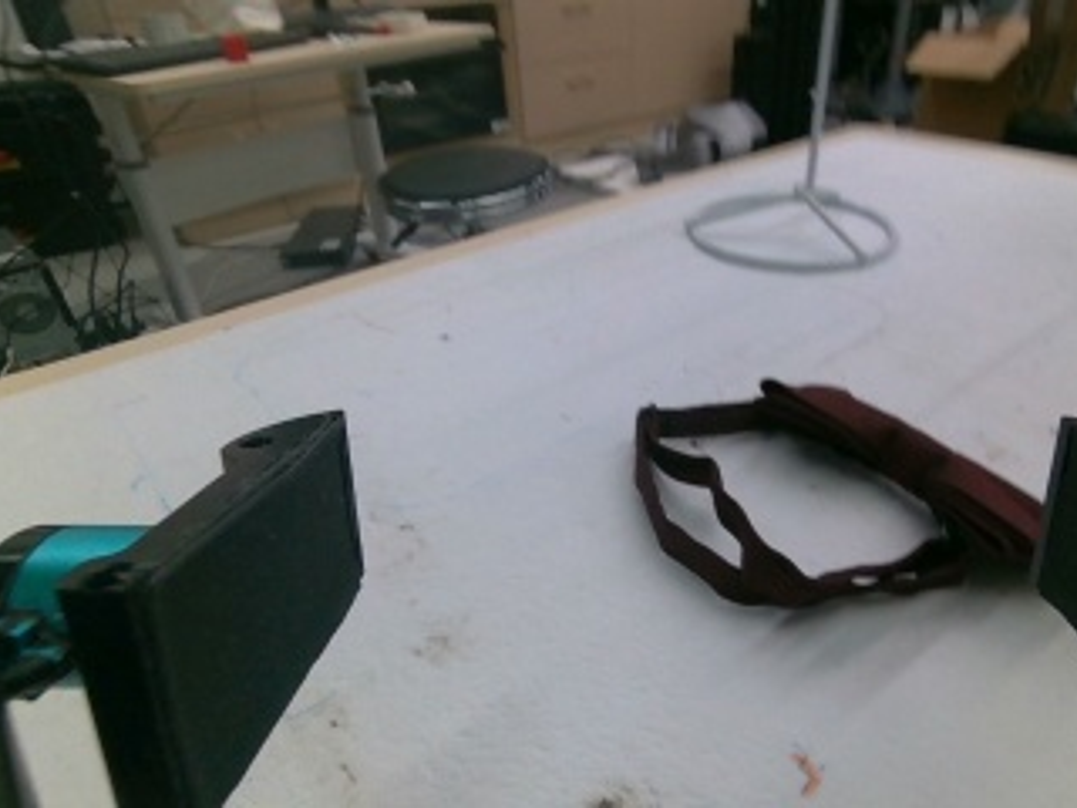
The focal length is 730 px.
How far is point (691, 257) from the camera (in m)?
0.462
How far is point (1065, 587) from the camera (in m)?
0.093
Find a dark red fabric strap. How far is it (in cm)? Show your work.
Location: (987, 513)
Edge pixels: (649, 511), (982, 468)
Size in the image = √((982 - 649)² + (511 - 468)²) = 336 px
Actual size ≈ 11.2 cm
Depth = focal length × actual size / size in the image = 730 × 11.2 / 336 = 24.3 cm
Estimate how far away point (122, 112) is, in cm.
146.3
